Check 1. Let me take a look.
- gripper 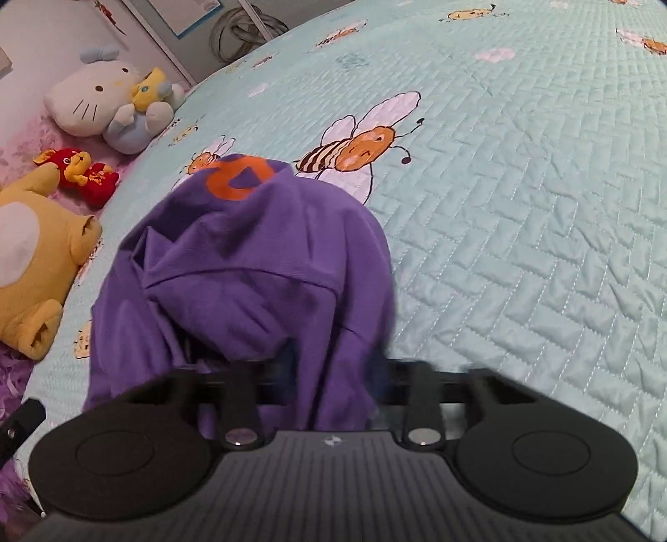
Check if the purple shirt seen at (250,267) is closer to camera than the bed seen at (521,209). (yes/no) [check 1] Yes.
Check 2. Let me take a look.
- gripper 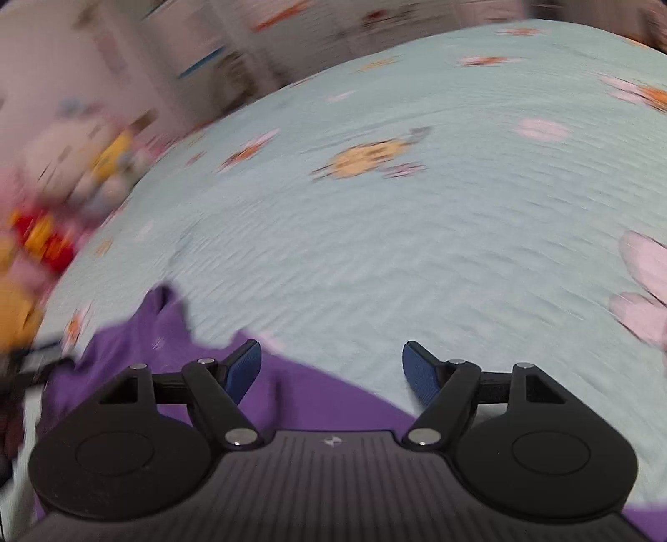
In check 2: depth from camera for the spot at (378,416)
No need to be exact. 5 in.
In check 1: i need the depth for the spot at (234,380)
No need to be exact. 3 in.
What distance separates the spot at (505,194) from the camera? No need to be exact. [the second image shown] 8 in.
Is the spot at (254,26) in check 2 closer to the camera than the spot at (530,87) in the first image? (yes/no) No.
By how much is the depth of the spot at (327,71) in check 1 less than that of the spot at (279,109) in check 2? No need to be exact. 9 in.
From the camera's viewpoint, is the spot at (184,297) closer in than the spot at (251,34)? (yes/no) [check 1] Yes.
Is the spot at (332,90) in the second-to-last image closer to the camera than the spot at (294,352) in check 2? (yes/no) No.
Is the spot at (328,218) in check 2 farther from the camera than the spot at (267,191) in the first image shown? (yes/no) Yes.
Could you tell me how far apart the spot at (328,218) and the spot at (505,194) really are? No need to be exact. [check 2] 6 in.
